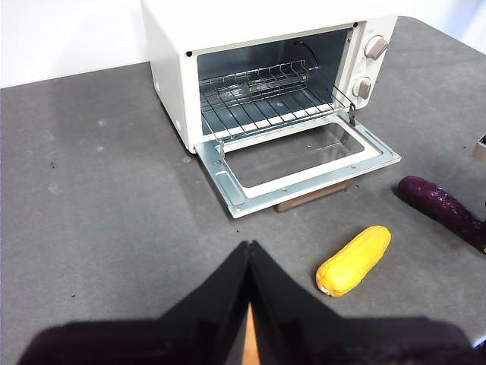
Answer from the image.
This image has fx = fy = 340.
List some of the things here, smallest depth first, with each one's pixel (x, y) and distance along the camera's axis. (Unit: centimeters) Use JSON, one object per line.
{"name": "yellow squash", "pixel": [343, 271], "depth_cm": 40.9}
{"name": "brown wooden block", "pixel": [288, 204], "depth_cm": 51.5}
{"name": "purple eggplant", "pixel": [423, 195], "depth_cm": 51.6}
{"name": "white toaster oven", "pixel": [267, 100], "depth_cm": 68.3}

